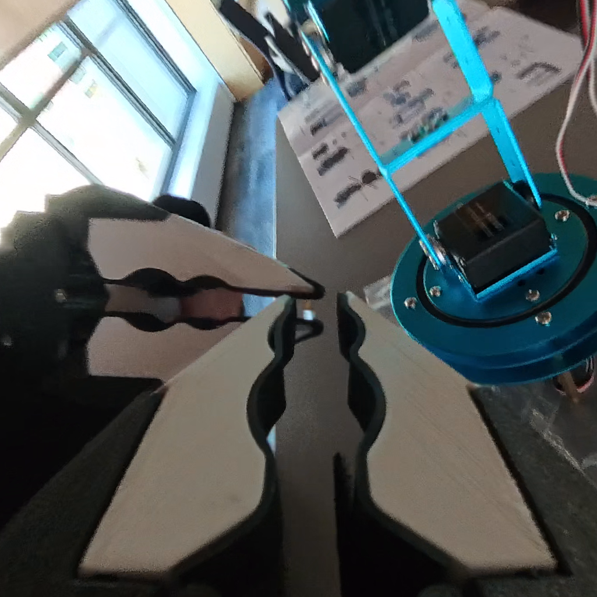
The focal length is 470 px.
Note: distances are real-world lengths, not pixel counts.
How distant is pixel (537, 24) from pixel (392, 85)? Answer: Pixel (392, 85) and pixel (537, 24) are 16.7cm apart.
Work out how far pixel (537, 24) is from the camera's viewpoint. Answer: Looking through the camera, pixel (537, 24) is about 51.0cm away.
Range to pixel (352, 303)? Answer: Seen from the camera, pixel (352, 303) lies at a depth of 12.5cm.
